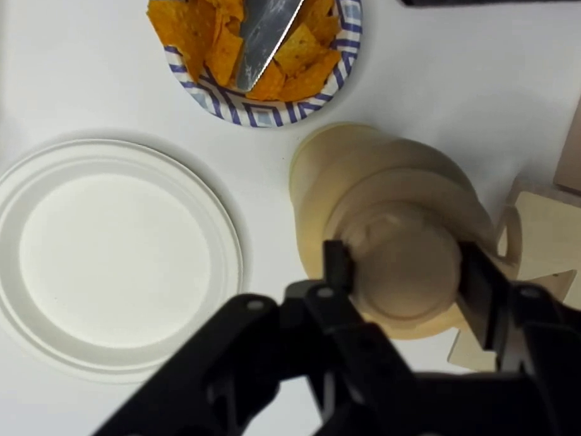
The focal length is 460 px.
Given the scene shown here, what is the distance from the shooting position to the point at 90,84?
38.5 cm

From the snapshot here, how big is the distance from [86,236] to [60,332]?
0.10m

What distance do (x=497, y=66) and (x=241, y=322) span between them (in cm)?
36.9

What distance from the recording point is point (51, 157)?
1.284 feet

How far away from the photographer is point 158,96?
0.39 meters

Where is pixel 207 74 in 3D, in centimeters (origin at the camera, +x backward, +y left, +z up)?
(-37.0, 6.5, 11.4)

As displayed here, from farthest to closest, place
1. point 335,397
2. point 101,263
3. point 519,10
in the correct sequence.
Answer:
point 101,263 → point 519,10 → point 335,397

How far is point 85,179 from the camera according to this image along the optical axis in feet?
1.33

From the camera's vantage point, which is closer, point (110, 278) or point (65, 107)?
point (65, 107)

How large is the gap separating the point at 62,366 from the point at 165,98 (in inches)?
10.29

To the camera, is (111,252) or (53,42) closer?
(53,42)

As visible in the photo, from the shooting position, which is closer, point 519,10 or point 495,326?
point 495,326

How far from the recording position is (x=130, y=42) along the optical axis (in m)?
0.38

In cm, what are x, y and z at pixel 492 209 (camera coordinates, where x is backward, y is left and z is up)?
(-42.1, -18.7, 0.8)

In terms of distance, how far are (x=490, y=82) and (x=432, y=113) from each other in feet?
0.18

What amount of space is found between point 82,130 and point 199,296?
0.17m

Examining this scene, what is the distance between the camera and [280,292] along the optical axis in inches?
17.12

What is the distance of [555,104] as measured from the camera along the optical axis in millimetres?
398

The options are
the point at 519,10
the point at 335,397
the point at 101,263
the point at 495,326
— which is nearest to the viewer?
the point at 335,397

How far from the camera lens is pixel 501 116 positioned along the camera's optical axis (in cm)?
39.9

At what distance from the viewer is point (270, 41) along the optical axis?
355mm

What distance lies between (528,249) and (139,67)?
32.4 cm

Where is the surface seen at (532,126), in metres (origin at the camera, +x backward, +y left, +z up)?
(-0.402, -0.216, 0.082)
